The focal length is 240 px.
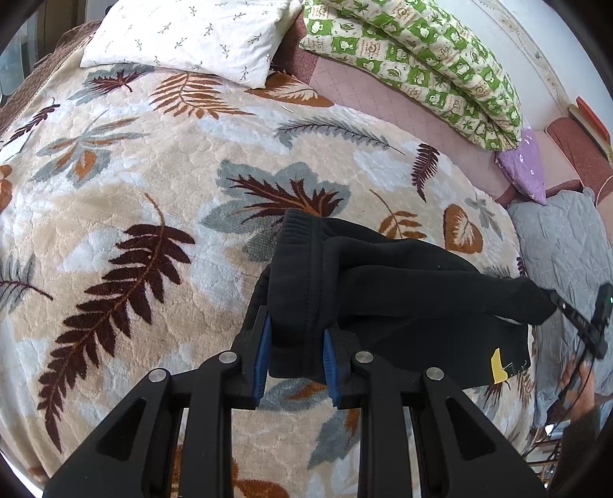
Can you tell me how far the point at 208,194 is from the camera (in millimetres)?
204

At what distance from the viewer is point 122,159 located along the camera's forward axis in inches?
7.18

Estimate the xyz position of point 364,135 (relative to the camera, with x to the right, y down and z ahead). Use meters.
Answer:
(0.122, -0.201, 0.363)

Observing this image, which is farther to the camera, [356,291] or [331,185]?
[331,185]

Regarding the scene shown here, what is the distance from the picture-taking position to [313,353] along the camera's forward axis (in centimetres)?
11.0

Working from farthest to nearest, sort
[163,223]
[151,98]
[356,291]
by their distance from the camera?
[151,98] → [163,223] → [356,291]

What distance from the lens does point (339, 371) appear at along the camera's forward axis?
0.071 meters

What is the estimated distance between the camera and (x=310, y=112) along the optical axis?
0.338 metres

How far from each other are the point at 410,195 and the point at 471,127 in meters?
0.246

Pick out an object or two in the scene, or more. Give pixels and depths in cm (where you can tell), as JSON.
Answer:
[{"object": "pink sheet", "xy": [383, 99], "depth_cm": 38.5}, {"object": "yellow tag", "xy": [498, 366]}, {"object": "green patterned quilt", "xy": [421, 58]}, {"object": "leaf-patterned blanket", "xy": [153, 191], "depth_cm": 18.1}, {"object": "white leaf-print pillow", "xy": [191, 34]}]

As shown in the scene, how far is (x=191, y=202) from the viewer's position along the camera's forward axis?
19.3cm

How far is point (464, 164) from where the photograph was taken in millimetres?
447

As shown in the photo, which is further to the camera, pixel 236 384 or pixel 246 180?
pixel 246 180

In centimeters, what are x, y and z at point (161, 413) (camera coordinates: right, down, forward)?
(-3.9, 4.8, 4.9)

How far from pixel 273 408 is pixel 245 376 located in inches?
4.01

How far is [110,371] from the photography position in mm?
107

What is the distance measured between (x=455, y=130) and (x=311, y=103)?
335mm

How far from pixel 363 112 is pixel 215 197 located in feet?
1.274
